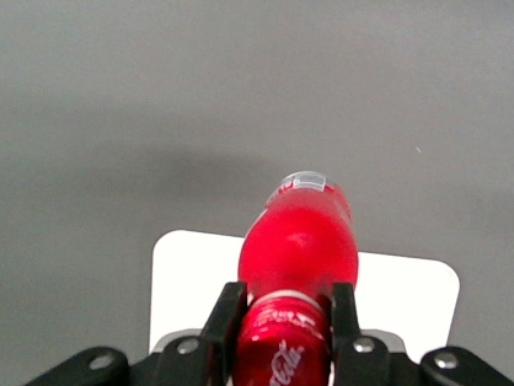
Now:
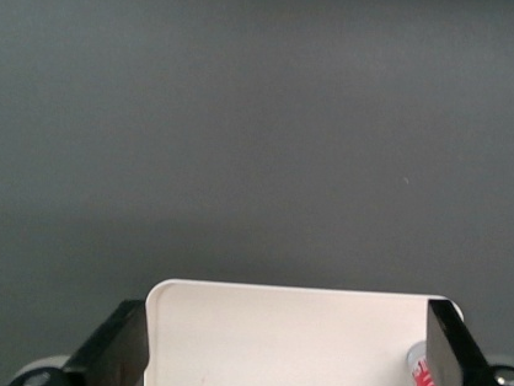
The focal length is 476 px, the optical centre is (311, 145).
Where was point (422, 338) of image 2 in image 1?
[418, 299]
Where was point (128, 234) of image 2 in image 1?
[138, 184]
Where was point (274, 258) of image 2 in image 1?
hidden
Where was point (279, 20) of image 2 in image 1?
out of view
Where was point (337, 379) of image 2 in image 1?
hidden
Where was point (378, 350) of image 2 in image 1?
[375, 307]
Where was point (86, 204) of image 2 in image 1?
[96, 152]
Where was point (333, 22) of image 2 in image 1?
out of view
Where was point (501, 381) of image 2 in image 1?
on the gripper
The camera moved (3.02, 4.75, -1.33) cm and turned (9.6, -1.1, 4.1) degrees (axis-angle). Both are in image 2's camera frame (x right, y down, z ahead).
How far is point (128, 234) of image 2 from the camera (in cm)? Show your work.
In image 1: (138, 184)
Lens distortion: small
Corrected for the turn = (138, 184) rotated by (-9.6, 1.1, -4.1) degrees = (149, 278)
Parallax in y = 278 - 234 = 44 px
Pixels from centre = 278 - 145 = 133 px
Depth = (focal length * move down - pixels from centre * move ahead) / parallax = (476 * 4.75 - 133 * (-1.33)) / 44 = (2261 - (-176.89)) / 44 = 2437.89 / 44 = 55.4 cm
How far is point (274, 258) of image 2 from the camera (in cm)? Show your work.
In image 1: hidden, so can't triangulate
Depth by eye: about 56.1 cm
